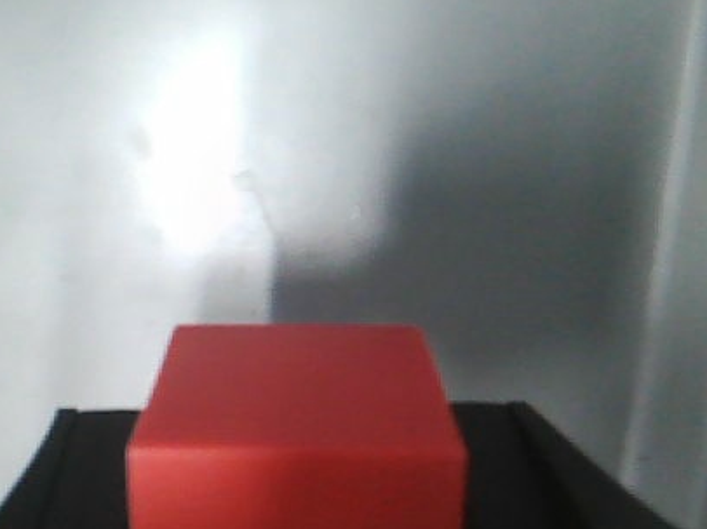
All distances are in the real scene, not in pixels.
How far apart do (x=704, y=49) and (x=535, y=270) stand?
52 millimetres

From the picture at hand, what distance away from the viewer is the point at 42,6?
0.554ft

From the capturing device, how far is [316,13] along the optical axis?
168 mm

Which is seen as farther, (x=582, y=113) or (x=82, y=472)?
(x=582, y=113)

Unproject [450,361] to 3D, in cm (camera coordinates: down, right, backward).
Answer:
(2.0, 2.0, -18.1)

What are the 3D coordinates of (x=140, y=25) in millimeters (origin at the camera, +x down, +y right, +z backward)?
(-48, -43, -169)

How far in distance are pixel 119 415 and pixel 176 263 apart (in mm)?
70

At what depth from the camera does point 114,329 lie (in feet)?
0.60

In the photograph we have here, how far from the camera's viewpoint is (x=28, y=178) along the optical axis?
0.18m

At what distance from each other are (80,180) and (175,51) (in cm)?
3.3

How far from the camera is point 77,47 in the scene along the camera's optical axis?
0.560 ft

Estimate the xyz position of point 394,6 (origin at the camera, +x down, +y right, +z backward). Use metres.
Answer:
(-0.050, 0.008, -0.168)

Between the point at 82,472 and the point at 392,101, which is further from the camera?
the point at 392,101

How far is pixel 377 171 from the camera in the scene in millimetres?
175

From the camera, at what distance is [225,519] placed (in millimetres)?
87

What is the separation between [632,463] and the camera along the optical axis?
185 millimetres

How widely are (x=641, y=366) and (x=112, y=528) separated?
0.12 metres

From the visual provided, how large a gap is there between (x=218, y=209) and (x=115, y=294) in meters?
0.03

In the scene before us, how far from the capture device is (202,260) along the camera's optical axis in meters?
0.18

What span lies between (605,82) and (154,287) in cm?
10.0

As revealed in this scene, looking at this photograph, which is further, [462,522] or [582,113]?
[582,113]
